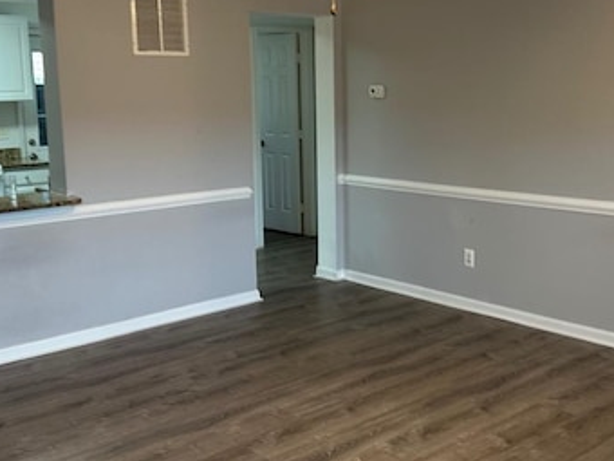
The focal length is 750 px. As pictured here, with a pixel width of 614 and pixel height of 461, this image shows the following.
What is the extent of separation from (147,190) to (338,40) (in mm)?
1870

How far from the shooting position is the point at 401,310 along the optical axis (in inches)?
201

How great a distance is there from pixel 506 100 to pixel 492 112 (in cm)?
14

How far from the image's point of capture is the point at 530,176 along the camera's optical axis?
451 centimetres

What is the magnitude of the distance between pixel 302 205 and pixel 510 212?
2.99 m

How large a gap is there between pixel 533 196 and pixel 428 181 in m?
0.84

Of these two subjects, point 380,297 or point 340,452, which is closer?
point 340,452

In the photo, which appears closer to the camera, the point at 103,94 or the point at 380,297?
the point at 103,94

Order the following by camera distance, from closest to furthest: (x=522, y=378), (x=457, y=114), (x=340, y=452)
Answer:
1. (x=340, y=452)
2. (x=522, y=378)
3. (x=457, y=114)

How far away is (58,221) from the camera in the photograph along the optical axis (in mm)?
4440

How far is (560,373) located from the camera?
3911 millimetres

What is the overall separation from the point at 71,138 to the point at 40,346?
1205mm

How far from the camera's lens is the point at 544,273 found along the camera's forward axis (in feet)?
14.9

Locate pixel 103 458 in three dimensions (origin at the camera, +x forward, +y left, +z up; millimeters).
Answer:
(3229, 835, -937)

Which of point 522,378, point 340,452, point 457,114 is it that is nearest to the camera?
point 340,452

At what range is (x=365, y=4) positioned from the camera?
5.30m

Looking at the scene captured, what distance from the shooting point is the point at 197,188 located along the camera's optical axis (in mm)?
4968

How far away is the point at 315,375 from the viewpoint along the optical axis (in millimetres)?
4023

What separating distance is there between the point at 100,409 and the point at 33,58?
382cm

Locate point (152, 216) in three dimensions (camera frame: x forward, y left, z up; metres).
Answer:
(4.80, 0.97, 0.10)

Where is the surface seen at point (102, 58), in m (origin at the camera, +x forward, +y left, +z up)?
(4.43, 1.20, 1.01)

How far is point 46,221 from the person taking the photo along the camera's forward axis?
440cm
